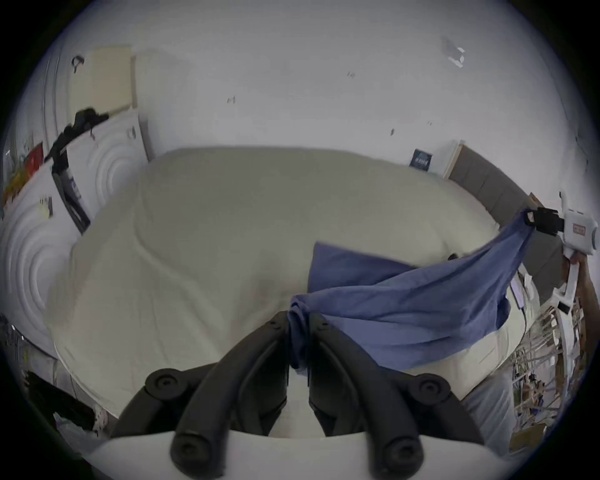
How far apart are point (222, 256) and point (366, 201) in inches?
18.24

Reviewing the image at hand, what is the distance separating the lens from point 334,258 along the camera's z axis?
369mm

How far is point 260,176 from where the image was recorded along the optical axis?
0.61m

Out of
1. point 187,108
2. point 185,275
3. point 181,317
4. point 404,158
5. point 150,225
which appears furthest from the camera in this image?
point 404,158

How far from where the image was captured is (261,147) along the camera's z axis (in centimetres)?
88.1

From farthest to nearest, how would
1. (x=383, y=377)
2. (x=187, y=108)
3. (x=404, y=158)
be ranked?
(x=404, y=158)
(x=187, y=108)
(x=383, y=377)

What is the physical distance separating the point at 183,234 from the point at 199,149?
2.461 feet

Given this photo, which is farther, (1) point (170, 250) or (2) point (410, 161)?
(2) point (410, 161)

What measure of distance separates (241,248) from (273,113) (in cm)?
86.5

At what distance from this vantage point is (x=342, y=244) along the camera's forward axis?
1.324ft

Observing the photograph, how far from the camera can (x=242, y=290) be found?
30.2 cm

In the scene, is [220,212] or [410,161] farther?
[410,161]

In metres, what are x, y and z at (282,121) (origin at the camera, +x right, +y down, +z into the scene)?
(-0.104, -0.683, 0.863)

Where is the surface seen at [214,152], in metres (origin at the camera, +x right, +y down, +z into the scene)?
(-0.456, -0.472, 0.800)

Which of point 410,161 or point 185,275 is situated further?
point 410,161

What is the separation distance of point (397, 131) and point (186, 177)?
47.08 inches

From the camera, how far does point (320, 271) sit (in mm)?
344

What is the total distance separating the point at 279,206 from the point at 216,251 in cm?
21.3

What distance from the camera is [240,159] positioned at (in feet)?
2.39

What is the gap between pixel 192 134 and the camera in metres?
0.85

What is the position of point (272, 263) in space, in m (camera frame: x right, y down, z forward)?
(-0.055, 0.046, 0.349)

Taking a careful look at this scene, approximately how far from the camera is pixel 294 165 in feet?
2.33

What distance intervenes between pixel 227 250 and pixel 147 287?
0.20 meters
